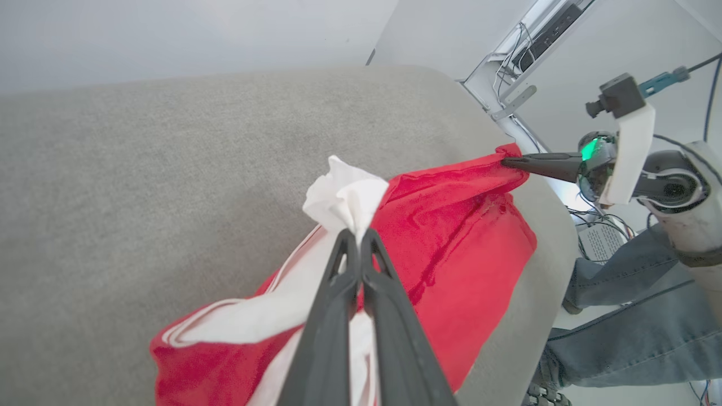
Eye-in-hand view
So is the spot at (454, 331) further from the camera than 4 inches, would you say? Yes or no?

Yes

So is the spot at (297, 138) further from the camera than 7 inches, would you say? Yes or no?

Yes

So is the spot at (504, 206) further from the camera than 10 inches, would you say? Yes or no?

Yes

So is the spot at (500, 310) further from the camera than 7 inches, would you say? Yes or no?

Yes

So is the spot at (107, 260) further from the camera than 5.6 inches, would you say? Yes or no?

Yes

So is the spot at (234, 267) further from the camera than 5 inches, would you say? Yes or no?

Yes

